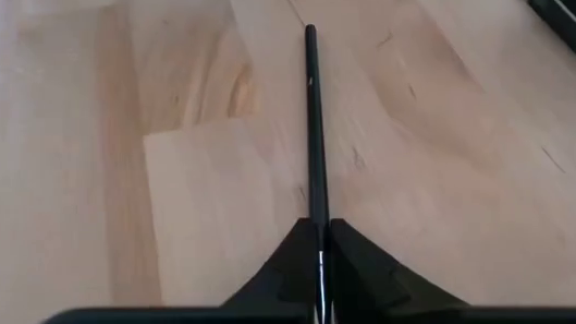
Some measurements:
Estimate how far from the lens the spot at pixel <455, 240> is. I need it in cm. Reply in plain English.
In camera coordinates, the spot at pixel <455, 240> has a depth of 8.4 cm.

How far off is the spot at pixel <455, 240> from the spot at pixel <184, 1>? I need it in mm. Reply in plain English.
A string stretched from the spot at pixel <184, 1> to the spot at pixel <455, 240> would measure 108 mm.

